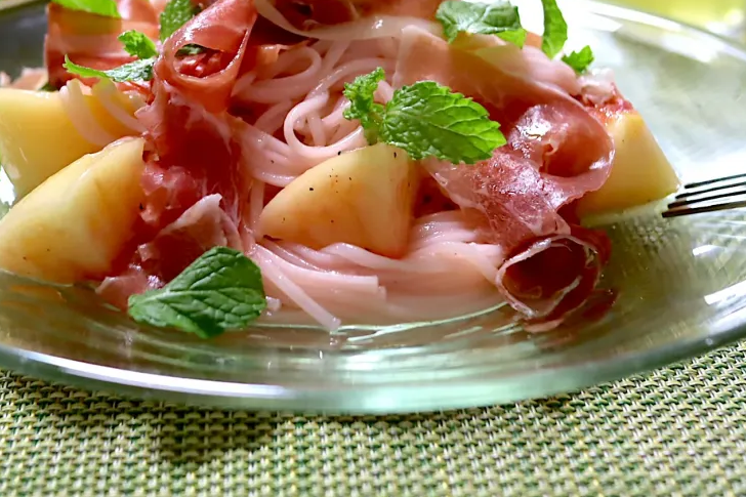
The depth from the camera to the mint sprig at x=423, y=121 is 16.8 inches.
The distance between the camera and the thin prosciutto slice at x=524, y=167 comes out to 17.2 inches.
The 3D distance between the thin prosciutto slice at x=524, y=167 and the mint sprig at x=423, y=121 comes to 1.3 inches.
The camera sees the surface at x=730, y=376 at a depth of 16.4 inches.
